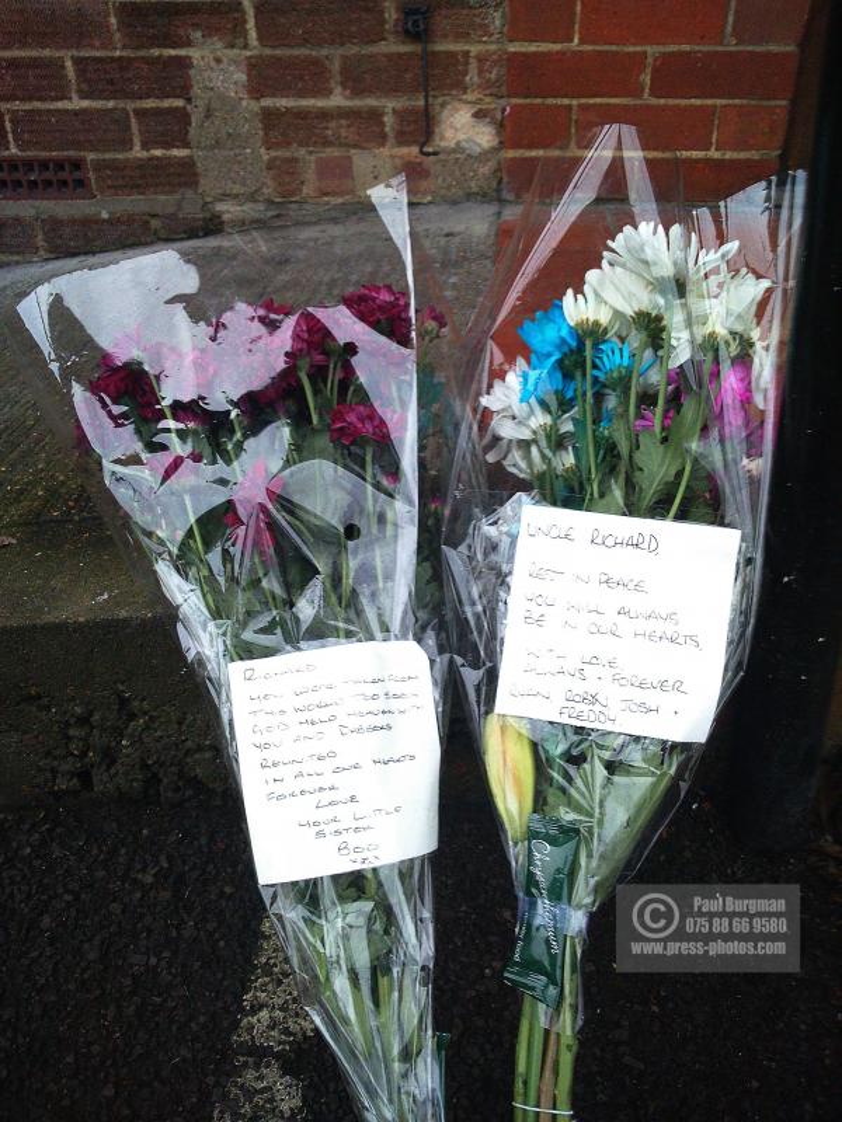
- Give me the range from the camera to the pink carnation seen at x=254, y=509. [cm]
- The depth is 89.8 cm.
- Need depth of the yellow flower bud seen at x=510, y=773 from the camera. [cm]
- Somewhere near 93.6 cm.
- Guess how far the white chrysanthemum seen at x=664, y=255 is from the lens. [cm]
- About 86.5 cm.
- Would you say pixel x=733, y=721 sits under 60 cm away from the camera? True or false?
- false
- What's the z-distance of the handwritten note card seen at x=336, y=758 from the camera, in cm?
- About 92.9 cm.
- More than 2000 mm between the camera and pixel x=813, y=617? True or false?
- false
